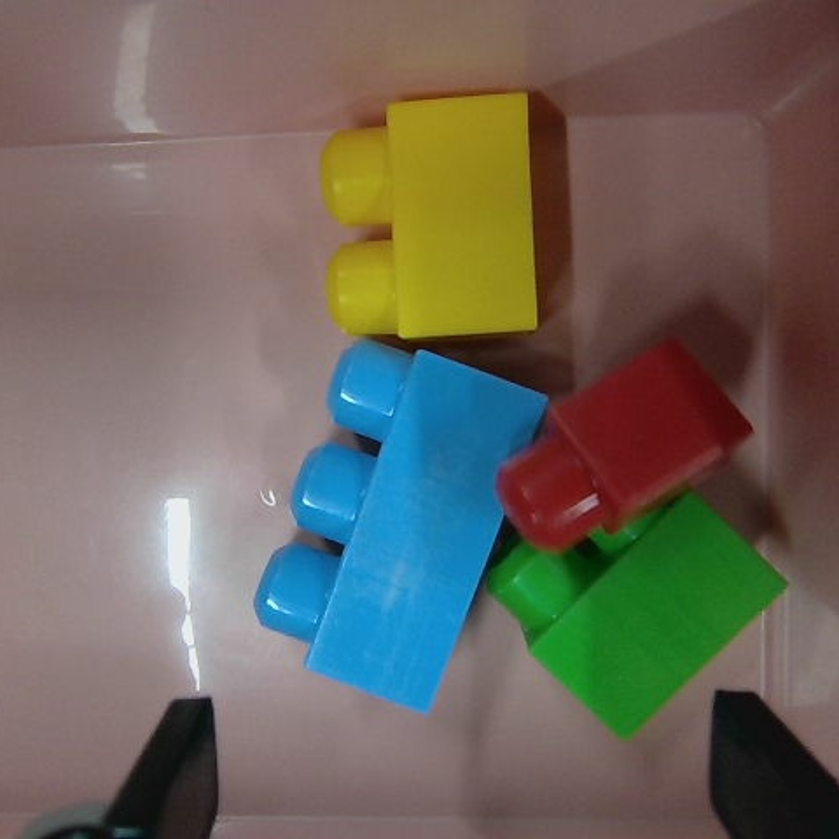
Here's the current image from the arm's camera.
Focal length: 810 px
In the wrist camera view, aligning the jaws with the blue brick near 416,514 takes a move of 0.8 centimeters left and 2.7 centimeters up.
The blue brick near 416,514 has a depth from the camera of 21.8 centimeters.
